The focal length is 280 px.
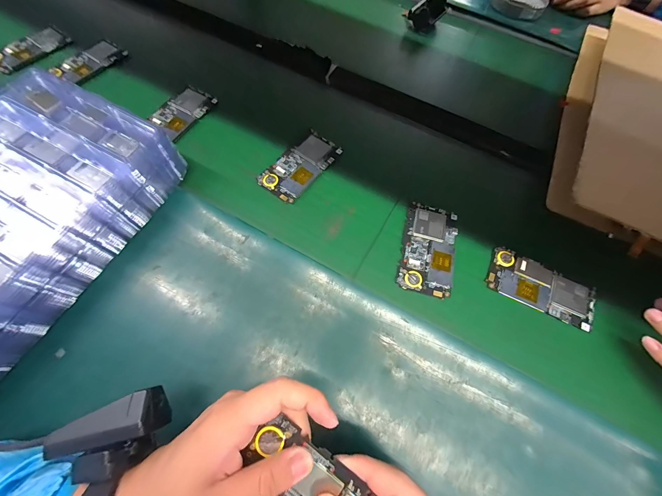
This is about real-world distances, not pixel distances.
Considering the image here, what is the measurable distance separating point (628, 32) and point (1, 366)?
0.98 meters

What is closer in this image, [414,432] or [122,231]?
[414,432]

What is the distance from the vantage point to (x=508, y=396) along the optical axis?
0.952 feet

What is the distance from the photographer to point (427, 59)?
592 mm

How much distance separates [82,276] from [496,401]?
464mm

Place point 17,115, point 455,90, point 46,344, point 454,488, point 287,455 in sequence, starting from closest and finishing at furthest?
point 287,455, point 454,488, point 46,344, point 17,115, point 455,90

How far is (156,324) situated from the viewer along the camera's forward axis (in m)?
0.31

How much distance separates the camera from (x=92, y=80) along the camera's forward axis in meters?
0.47

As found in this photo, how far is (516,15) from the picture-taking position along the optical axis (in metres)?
0.60

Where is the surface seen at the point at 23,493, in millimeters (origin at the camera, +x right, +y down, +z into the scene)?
(-205, 165, 188)

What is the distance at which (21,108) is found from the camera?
0.34 metres

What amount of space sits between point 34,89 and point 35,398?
0.36m

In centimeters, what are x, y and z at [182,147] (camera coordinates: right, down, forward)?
(-21.4, -14.5, 40.5)

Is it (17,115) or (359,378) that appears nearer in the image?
(359,378)

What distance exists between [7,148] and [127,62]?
0.30 m

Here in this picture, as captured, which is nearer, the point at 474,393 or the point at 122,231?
the point at 474,393

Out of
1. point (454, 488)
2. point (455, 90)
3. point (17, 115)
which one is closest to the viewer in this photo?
point (454, 488)

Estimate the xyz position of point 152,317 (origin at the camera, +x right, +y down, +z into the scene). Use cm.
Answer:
(-19.9, 7.7, 31.3)

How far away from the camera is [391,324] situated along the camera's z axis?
314 mm

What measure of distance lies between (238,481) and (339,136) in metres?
0.58

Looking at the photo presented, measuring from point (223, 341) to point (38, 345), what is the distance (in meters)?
0.20

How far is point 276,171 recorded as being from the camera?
400 millimetres

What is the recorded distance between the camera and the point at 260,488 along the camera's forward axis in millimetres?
173
